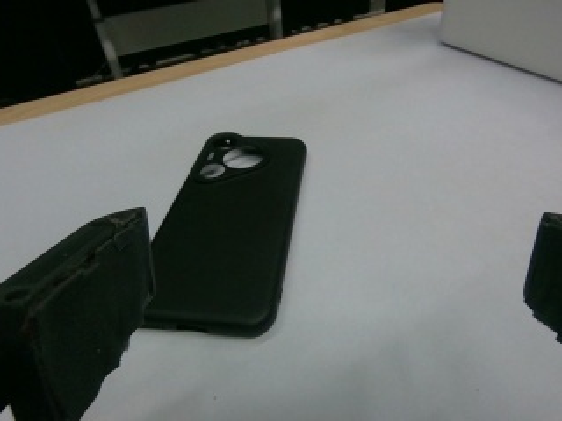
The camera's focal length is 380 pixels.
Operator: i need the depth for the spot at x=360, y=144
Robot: About 295 millimetres
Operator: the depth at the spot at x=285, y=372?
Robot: About 164 millimetres
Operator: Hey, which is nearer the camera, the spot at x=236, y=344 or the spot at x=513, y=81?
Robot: The spot at x=236, y=344
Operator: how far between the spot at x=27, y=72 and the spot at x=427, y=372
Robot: About 1842 millimetres
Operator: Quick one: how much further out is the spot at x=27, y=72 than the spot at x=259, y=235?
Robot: About 1329 millimetres
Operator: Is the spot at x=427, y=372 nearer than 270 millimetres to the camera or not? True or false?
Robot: True
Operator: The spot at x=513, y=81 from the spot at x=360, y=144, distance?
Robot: About 197 millimetres
